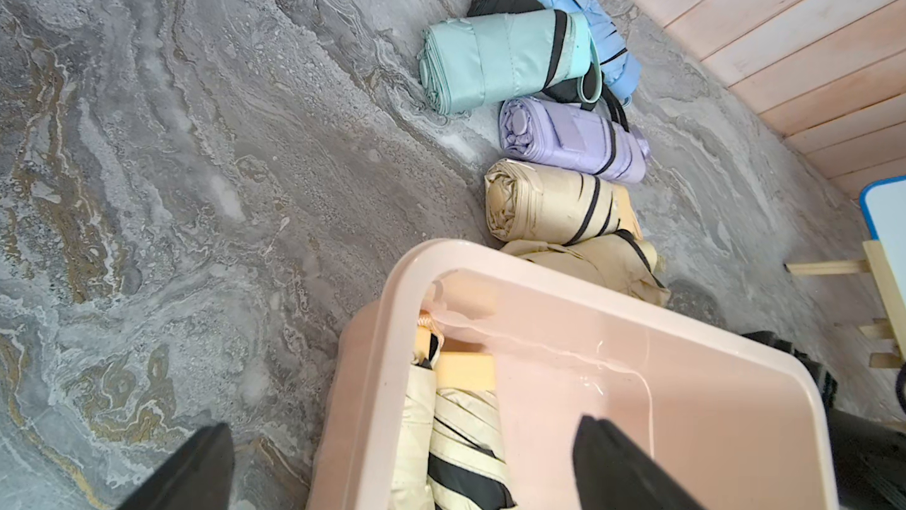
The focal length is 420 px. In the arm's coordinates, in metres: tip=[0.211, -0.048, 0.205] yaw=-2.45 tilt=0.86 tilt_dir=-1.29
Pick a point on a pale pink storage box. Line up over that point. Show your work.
Pale pink storage box: pixel (715, 400)
Going straight down, the gripper lands at: (274, 375)
Offset right in the picture: about 0.276 m
Offset up in the picture: about -0.019 m
Picture right, in the arm's axes = (cos(yaw), sin(yaw)) = (cos(-2.45), sin(-2.45)) = (-0.770, -0.638)
Picture up, in the arm's axes = (-sin(yaw), cos(yaw)) = (0.638, -0.770)
Move = offset right * picture right + offset up * picture up = 0.276 * (-0.770, -0.638) + (-0.019) * (0.638, -0.770) = (-0.225, -0.161) m
New position = tip + move = (0.211, -0.048) + (-0.225, -0.161) = (-0.014, -0.209) m
Distance to move = sqrt((-0.225)^2 + (-0.161)^2) = 0.277 m
Lined up to begin with (within 0.02 m)? 0.277 >= 0.02, so no
